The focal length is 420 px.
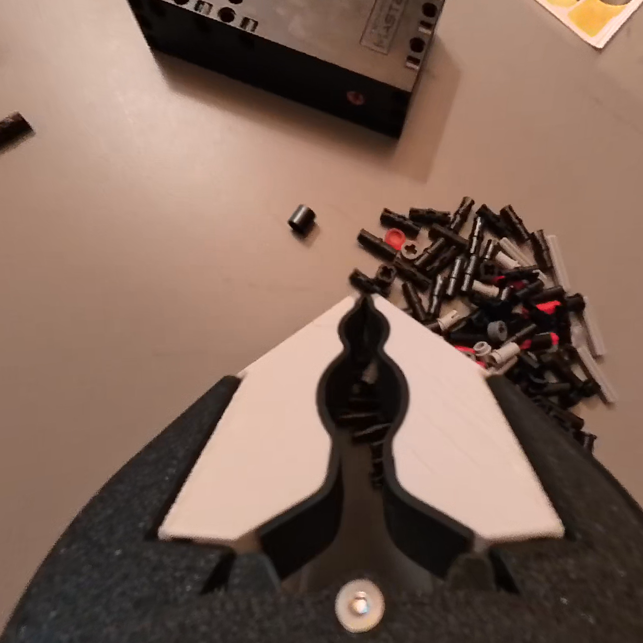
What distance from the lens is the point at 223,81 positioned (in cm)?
17.7

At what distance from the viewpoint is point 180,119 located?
17.3cm

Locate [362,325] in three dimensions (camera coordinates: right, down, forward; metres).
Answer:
(0.014, 0.002, 0.135)

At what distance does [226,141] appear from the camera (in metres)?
0.171

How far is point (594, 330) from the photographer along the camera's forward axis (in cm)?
15.0

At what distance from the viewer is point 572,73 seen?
180mm

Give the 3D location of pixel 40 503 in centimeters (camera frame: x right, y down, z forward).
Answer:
(-8.7, 5.8, 14.3)

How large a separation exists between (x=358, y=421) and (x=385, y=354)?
0.166 feet

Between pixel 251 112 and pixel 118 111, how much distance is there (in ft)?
0.159

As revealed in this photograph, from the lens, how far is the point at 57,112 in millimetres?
173

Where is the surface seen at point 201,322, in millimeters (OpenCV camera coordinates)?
(-41, 1, 156)

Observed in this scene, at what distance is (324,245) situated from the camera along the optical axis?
0.162 metres

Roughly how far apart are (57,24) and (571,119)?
210 mm

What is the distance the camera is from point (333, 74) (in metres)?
0.154

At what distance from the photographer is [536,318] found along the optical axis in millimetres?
147

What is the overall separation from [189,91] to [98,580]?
0.559 ft
